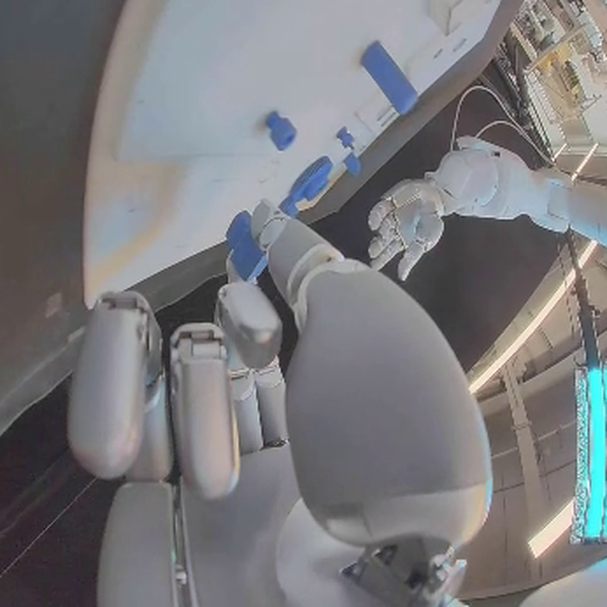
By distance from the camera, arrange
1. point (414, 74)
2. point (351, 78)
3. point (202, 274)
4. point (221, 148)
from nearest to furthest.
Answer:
point (221, 148)
point (351, 78)
point (414, 74)
point (202, 274)

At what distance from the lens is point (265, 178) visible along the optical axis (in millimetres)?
196

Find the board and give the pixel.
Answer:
(239,27)

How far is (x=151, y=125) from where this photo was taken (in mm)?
60

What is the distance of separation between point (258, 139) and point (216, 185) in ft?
0.154

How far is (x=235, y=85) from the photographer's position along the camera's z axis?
7.4cm

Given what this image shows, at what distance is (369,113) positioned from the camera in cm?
21.4

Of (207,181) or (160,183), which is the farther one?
(207,181)

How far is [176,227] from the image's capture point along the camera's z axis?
15.0cm

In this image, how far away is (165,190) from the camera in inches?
4.45

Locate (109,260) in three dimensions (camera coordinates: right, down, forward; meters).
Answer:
(-0.118, -0.021, 0.114)

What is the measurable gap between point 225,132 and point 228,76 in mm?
27

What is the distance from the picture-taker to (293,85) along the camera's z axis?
0.098 meters

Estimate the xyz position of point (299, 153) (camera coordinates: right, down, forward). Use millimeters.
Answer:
(-4, -110, 199)

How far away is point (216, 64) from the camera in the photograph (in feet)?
0.197

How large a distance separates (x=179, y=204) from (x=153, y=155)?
0.067 metres

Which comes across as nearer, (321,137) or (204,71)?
(204,71)

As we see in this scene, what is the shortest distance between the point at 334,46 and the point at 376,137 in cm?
29.3
